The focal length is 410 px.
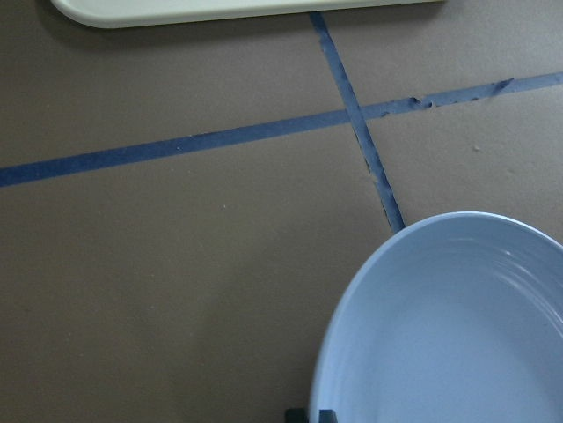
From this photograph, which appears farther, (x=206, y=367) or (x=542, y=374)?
(x=542, y=374)

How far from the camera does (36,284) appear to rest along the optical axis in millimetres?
200

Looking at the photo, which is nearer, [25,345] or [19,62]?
[25,345]

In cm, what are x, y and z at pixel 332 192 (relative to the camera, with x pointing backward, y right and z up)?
(-24.6, 3.1, 1.2)

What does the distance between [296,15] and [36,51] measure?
162 mm

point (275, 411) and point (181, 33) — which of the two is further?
point (181, 33)

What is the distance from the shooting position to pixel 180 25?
256mm

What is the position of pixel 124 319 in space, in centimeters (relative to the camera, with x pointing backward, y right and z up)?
(-20.1, -7.7, -5.2)

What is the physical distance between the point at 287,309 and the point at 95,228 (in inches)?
4.28

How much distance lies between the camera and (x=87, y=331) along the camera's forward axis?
0.20 metres

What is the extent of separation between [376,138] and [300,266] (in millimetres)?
99

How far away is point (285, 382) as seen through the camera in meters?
0.21

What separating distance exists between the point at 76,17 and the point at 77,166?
3.62 inches

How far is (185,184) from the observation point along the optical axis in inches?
8.84

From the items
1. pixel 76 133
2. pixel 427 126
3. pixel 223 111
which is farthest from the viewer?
pixel 427 126

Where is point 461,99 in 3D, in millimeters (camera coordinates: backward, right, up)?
(-290, 128, 81)

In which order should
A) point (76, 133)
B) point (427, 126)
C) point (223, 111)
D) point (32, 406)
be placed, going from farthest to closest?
point (427, 126) → point (223, 111) → point (76, 133) → point (32, 406)

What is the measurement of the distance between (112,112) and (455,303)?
22.2cm

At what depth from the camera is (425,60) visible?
0.952ft

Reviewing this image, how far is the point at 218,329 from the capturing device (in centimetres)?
20.9

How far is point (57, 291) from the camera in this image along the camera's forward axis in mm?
201

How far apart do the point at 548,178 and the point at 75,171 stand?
1.007 ft

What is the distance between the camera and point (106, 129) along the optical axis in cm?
22.4
